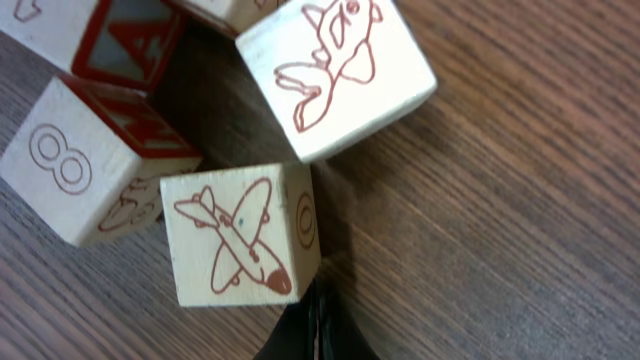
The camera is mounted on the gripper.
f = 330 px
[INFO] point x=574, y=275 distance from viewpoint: 9 cm
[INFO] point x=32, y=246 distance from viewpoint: 12 cm
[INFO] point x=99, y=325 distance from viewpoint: 11 cm
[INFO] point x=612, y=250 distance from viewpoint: 8 cm
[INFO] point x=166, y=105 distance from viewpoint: 10 cm
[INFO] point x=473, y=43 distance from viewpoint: 9 cm
